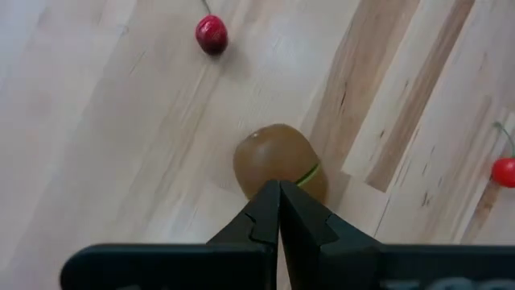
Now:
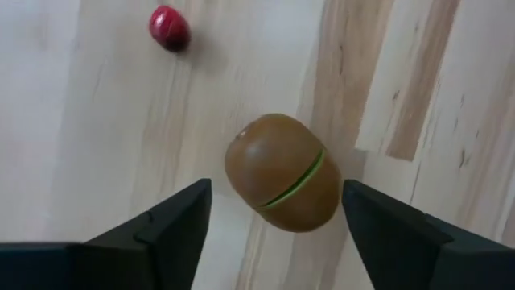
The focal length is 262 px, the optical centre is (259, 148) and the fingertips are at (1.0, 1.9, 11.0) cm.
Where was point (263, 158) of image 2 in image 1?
[268, 159]
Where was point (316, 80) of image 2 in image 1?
[321, 106]
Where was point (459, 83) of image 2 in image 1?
[432, 135]
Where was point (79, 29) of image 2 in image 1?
[134, 17]
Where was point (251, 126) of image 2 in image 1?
[262, 130]
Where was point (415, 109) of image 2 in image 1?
[395, 148]
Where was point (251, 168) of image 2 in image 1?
[257, 166]
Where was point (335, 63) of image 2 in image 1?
[339, 95]
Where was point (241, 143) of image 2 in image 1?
[252, 143]
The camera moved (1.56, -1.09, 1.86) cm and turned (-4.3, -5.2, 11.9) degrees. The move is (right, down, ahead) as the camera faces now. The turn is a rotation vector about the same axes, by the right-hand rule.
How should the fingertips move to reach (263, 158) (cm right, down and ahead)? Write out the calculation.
In image 1: (268, 159)
Lens distortion: small
With the camera's turn undone = (268, 159) rotated by (4.3, 5.2, -11.9) degrees = (292, 135)
Parallax in x = 292 - 263 = 29 px
Pixels from centre = 292 - 259 = 33 px
Depth = (focal length * move right - pixels from centre * move ahead) / parallax = (262 * 1.56 - 33 * 1.86) / 29 = (408.72 - 61.38) / 29 = 347.34 / 29 = 12.0 cm
Right of the camera = (x - centre x) * depth / focal length = (263 - 259) * 12.0 / 262 = 0.2 cm
Down from the camera = (y - centre y) * depth / focal length = (158 - 148) * 12.0 / 262 = 0.5 cm
From the fingertips = (right, down, depth) - fingertips = (0.2, 0.5, 12.0) - (1.0, 1.9, 11.0) = (-0.8, -1.4, 1.0) cm
If I closed now, would that point be between the fingertips? maybe
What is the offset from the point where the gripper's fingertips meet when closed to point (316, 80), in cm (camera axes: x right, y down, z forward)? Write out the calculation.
In image 1: (321, 106)
Lens distortion: small
With the camera's turn undone = (321, 106) rotated by (4.3, 5.2, -11.9) degrees = (335, 69)
Parallax in x = 335 - 316 = 19 px
Pixels from centre = 335 - 259 = 76 px
Depth = (focal length * move right - pixels from centre * move ahead) / parallax = (262 * 1.56 - 76 * 1.86) / 19 = (408.72 - 141.36) / 19 = 267.36 / 19 = 14.1 cm
Right of the camera = (x - centre x) * depth / focal length = (316 - 259) * 14.1 / 262 = 3.1 cm
Down from the camera = (y - centre y) * depth / focal length = (80 - 148) * 14.1 / 262 = -3.7 cm
From the fingertips = (right, down, depth) - fingertips = (3.1, -3.7, 14.1) - (1.0, 1.9, 11.0) = (2.1, -5.6, 3.1) cm
If I closed now, would that point be between the fingertips? no
